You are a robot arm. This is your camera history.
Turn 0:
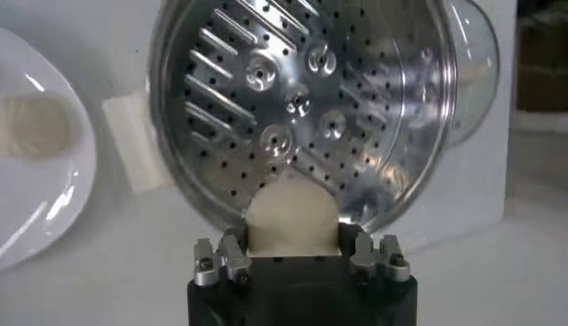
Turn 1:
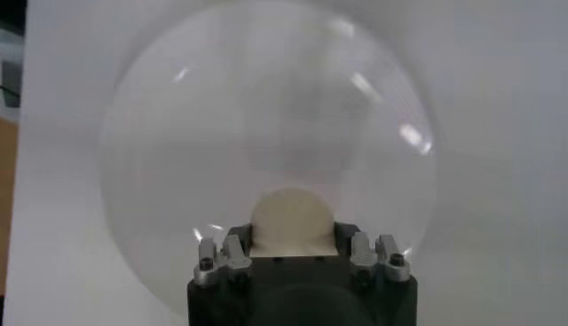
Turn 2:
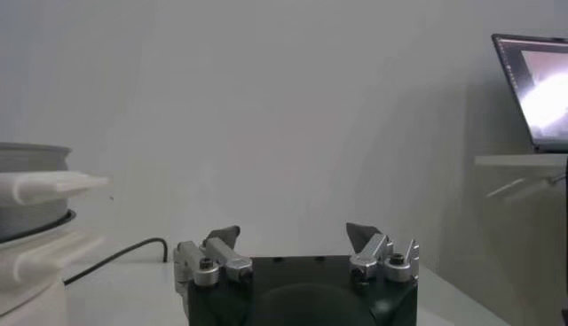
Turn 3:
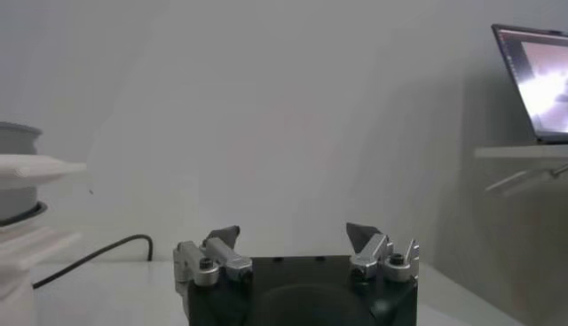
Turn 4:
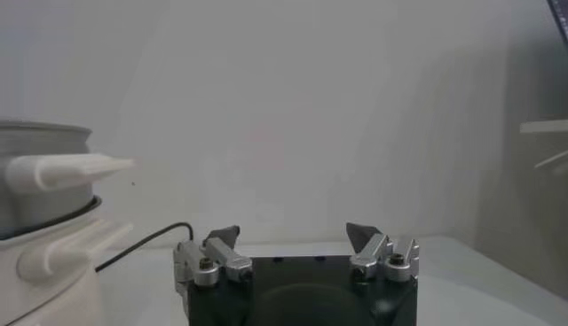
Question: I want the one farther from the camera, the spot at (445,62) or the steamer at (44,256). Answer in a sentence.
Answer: It would be the spot at (445,62).

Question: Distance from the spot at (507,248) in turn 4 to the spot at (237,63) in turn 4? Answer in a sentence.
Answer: It's about 67.0 cm.

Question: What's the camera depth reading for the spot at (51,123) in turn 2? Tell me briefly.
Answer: Roughly 55.6 cm from the viewpoint.

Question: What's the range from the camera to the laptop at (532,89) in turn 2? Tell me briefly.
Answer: Maybe 53.5 cm.

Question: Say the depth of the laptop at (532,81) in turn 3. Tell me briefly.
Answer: Around 52.7 cm.

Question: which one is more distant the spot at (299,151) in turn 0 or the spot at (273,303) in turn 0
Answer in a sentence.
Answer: My answer is the spot at (299,151) in turn 0.

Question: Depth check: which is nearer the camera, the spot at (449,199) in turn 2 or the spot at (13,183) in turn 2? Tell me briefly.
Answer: The spot at (13,183) in turn 2.

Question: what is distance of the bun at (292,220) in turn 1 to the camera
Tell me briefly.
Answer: Approximately 22.1 cm.

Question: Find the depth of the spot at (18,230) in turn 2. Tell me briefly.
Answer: Approximately 22.6 cm.

